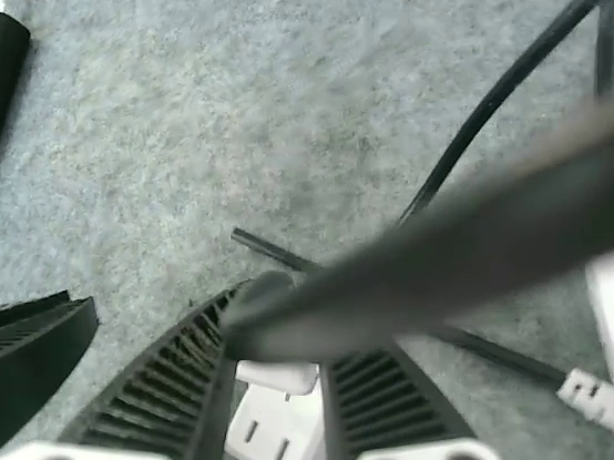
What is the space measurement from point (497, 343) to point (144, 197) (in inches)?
6.80

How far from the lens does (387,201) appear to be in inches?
7.52

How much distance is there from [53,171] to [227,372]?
22.9 centimetres

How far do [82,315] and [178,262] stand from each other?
0.198 ft

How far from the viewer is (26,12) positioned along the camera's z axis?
36.2 centimetres

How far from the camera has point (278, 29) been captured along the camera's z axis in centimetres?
24.9

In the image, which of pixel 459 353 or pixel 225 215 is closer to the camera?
pixel 459 353

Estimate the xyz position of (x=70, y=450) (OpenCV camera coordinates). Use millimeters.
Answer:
(-35, 32, 75)

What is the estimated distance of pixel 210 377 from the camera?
96 millimetres

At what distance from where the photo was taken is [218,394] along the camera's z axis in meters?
0.095

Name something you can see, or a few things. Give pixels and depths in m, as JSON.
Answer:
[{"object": "white two-prong plug", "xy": [274, 376], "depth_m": 0.122}, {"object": "small white plug", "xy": [601, 401], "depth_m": 0.134}]

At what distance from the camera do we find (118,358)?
0.714 feet

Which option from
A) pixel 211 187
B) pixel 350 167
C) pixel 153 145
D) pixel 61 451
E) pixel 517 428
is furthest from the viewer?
pixel 153 145

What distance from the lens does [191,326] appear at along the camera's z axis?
0.107 meters

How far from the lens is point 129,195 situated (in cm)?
25.1

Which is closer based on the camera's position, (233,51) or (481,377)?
(481,377)

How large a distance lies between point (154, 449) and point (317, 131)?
160 mm

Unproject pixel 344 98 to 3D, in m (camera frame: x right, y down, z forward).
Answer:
(0.016, -0.058, 0.217)
